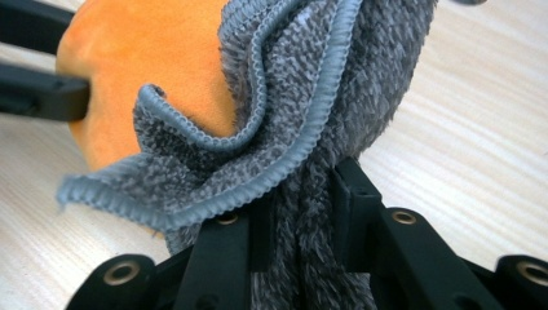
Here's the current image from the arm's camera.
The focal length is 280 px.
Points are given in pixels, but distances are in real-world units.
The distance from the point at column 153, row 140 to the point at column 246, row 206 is 3.5 cm.
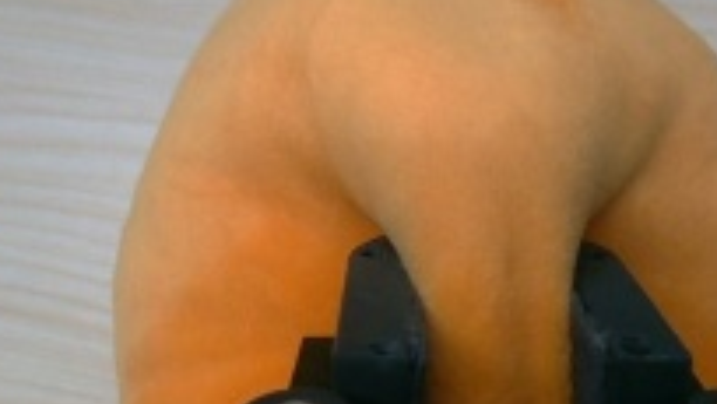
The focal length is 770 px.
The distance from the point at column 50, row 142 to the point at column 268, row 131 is 19.6 cm.
